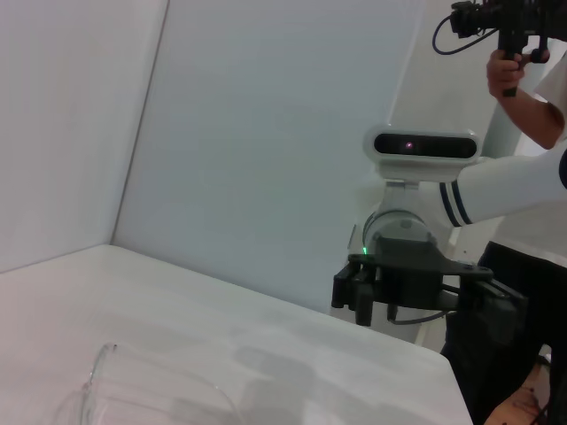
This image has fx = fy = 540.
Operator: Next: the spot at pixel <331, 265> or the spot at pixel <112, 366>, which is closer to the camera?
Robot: the spot at pixel <112, 366>
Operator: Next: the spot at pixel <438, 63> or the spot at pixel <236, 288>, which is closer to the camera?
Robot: the spot at pixel <236, 288>
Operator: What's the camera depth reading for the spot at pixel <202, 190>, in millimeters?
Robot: about 891 millimeters
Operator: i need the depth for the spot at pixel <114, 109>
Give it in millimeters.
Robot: about 794 millimeters
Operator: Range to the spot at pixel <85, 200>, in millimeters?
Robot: about 802 millimeters
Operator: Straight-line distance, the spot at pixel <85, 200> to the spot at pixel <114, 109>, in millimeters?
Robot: about 141 millimeters
